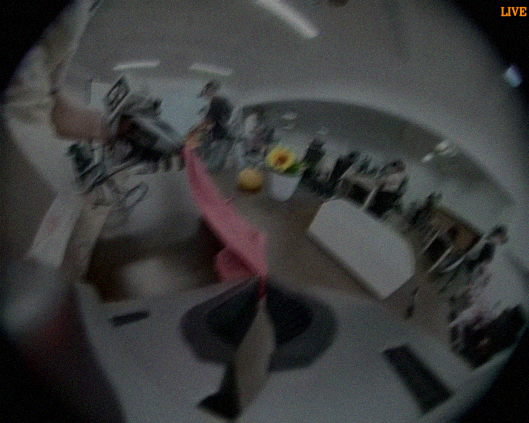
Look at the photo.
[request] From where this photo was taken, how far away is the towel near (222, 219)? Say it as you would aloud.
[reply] one hundred fifty-seven millimetres
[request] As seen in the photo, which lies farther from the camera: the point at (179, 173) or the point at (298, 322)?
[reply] the point at (179, 173)
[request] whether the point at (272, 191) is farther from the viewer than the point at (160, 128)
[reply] yes
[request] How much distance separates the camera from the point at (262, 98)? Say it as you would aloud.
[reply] three thousand three hundred eleven millimetres
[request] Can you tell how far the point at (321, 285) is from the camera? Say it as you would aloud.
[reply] two hundred three millimetres
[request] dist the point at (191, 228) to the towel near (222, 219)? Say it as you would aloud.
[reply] one hundred forty-four millimetres
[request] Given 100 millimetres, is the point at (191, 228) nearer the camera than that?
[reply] no
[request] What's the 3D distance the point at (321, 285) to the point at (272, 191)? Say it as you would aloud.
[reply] three hundred fifty millimetres
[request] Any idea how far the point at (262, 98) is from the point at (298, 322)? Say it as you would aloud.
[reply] five thousand one hundred fifty-one millimetres
